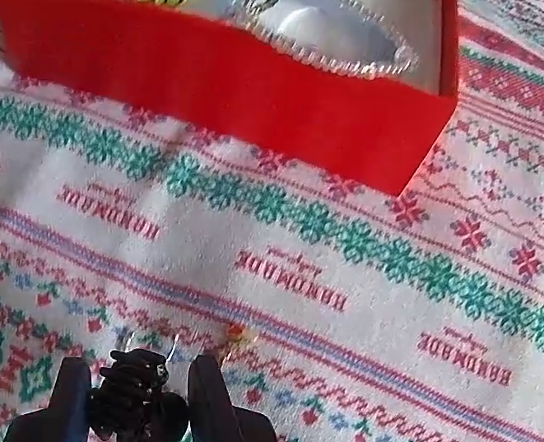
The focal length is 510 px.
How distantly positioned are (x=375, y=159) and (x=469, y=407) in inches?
3.81

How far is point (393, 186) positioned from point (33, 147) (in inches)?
5.70

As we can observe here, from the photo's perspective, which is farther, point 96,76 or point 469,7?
point 469,7

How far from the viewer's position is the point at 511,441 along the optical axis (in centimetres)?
16.1

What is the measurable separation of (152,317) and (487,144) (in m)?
0.170

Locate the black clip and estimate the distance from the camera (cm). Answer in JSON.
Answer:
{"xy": [136, 397], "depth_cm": 10.3}

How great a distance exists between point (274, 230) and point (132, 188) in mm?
55

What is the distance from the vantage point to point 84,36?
0.176 metres

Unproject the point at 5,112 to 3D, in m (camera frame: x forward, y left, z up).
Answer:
(0.192, 0.112, 0.048)

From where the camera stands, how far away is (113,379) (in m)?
0.106

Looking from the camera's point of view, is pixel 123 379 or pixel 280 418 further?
pixel 280 418

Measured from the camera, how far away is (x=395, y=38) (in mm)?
182

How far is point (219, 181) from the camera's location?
0.630 feet

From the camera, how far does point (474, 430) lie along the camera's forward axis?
0.161 m

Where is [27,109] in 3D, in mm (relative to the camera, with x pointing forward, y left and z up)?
(192, 101, 49)

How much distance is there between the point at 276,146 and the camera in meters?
0.202

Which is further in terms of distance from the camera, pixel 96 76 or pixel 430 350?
pixel 96 76

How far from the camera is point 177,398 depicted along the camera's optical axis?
0.379 feet
